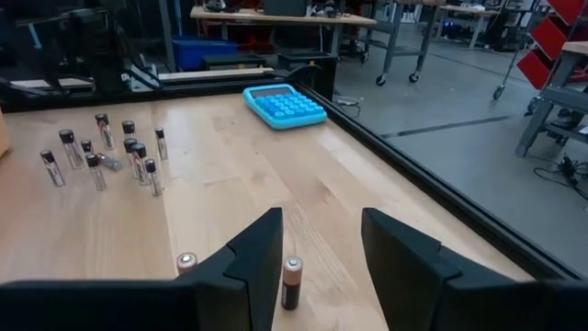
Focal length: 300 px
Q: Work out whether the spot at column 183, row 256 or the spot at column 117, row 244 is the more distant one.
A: spot at column 117, row 244
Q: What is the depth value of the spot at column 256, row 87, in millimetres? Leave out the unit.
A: 588
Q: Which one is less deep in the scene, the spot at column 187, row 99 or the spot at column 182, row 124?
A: spot at column 182, row 124
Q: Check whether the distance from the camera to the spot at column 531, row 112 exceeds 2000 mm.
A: Yes
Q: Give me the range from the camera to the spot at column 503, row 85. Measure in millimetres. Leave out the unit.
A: 3467
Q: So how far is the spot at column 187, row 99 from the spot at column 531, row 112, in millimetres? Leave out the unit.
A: 3705
